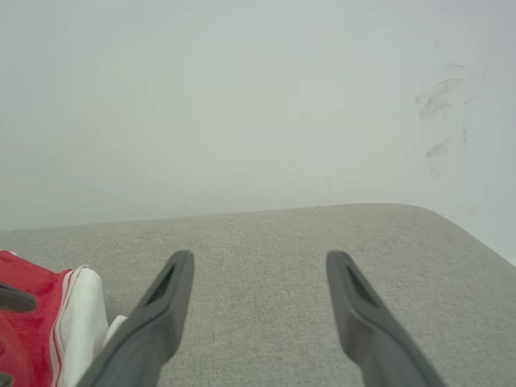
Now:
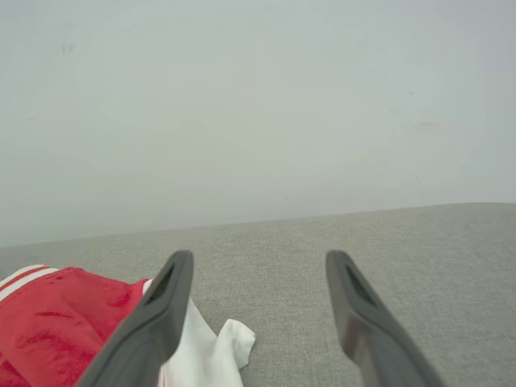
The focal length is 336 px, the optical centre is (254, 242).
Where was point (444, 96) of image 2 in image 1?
[349, 104]
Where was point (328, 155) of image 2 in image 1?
[244, 154]
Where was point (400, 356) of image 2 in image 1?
on the gripper
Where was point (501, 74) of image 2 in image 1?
[399, 87]
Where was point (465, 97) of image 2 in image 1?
[367, 106]
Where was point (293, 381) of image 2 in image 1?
[176, 371]
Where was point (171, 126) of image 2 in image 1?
[82, 116]
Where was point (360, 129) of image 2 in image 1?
[274, 130]
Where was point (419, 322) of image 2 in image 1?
[301, 312]
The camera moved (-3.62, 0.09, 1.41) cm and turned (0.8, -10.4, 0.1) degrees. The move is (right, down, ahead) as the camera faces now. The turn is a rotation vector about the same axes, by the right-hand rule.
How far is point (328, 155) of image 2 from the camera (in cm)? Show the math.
In image 1: (244, 154)
Lens distortion: small
Without the rotation = (244, 154) rotated by (-0.8, 10.4, -0.1) degrees = (305, 158)
Shift in x = 305 − 328 = -23 px
Pixels from centre = 305 − 254 = 51 px
Depth = (focal length × move right − pixels from centre × move ahead) / shift = (336 × (-3.62) − 51 × 1.41) / (-23) = (-1216.32 − 71.91) / (-23) = -1288.23 / (-23) = 56.0 cm
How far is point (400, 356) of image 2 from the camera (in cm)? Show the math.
In image 1: it moves with the camera, so can't triangulate
Depth by eye ≈ 7.1 cm
